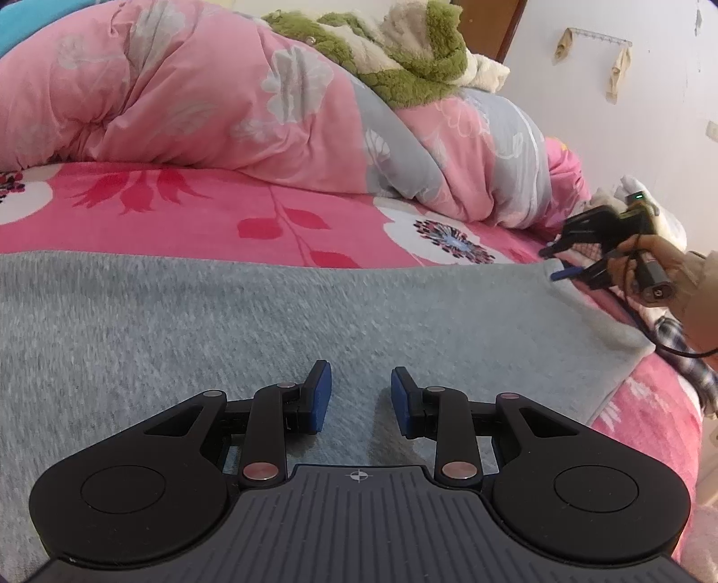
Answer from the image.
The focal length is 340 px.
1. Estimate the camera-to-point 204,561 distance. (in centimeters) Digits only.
3.6
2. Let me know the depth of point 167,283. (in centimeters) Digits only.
15.6
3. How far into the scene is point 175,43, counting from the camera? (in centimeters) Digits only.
23.8
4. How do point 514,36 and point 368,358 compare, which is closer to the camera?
point 368,358
